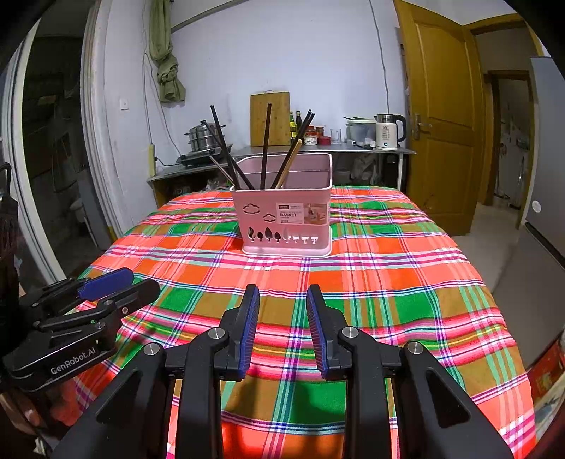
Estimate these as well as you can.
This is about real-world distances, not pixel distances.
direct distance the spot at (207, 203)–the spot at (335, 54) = 157.5 cm.
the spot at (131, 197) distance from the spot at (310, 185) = 135.2 cm.
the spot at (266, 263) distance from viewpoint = 32.0 cm.
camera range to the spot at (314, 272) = 29.1 cm.
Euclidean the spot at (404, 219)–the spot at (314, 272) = 23.5 cm.
